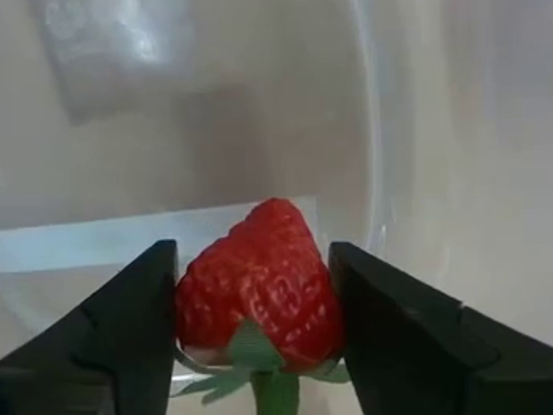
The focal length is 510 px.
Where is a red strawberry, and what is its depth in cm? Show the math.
Pixel: (256, 277)
Opposite edges: (178, 333), (326, 268)
Apparent span = √((326 - 178)² + (333 - 268)²) = 162 px
True span ≈ 3.0 cm
Depth = focal length × true span / apparent span = 510 × 3.0 / 162 = 9.4 cm
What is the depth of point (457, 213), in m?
0.127
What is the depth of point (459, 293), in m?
0.135
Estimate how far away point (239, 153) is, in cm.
12.4
